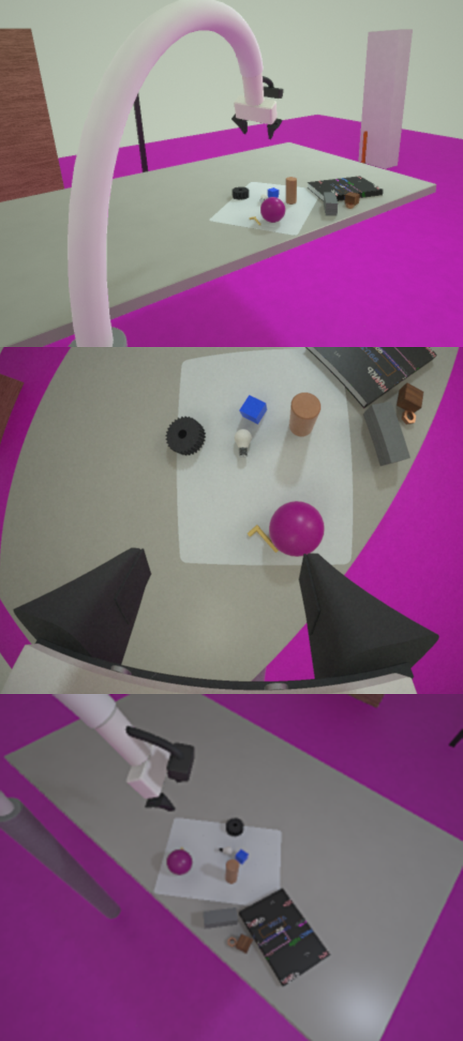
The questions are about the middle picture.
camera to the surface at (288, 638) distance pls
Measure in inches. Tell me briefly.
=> Approximately 12.8 inches.
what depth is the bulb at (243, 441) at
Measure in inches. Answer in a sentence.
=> The camera is 11.6 inches from the bulb at (243, 441).
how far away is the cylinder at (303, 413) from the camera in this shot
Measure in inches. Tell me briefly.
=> Somewhere near 8.8 inches.
